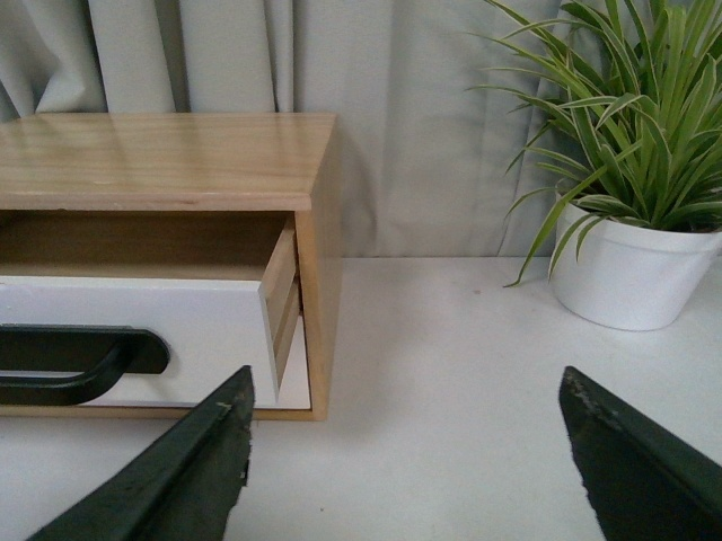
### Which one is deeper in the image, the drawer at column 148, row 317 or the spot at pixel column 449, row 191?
spot at pixel column 449, row 191

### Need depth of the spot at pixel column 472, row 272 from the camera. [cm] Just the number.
60.7

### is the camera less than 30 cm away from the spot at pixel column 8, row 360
yes

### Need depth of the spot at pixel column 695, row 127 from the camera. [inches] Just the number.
14.6

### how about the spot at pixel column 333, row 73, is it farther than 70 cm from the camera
no

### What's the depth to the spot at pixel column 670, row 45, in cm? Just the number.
42.6

